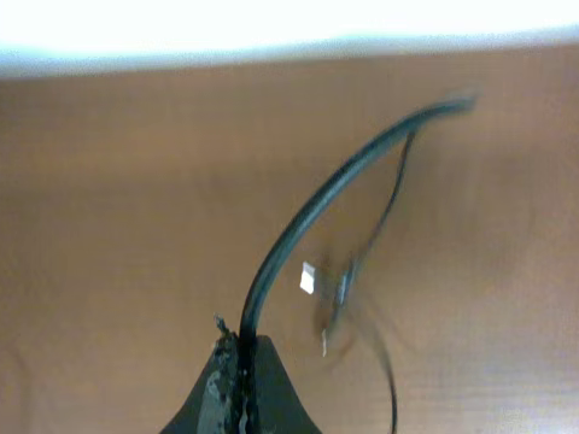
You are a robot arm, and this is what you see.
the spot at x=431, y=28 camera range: 0.496 metres
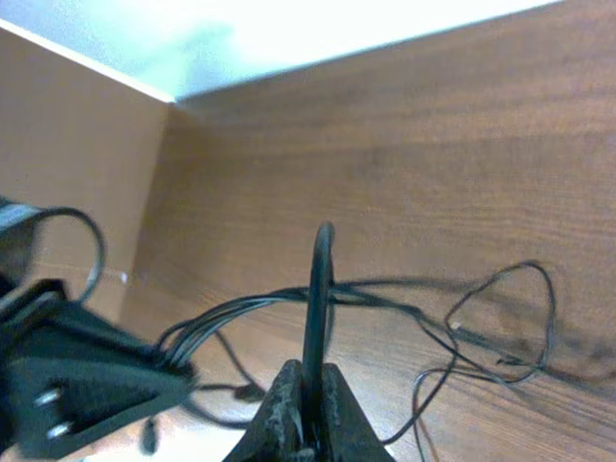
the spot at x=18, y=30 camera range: 0.784 metres
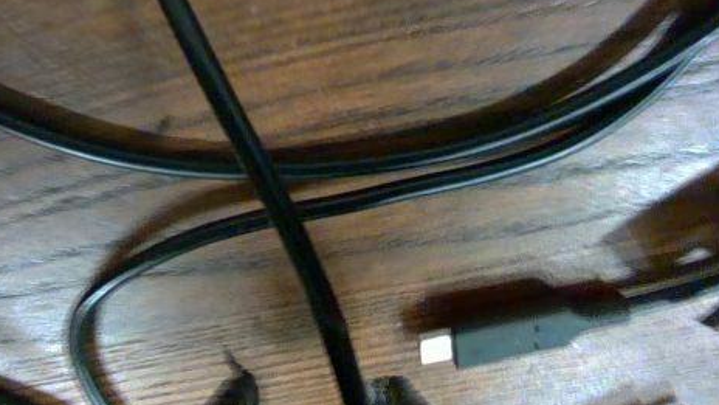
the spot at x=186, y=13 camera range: 0.074 metres
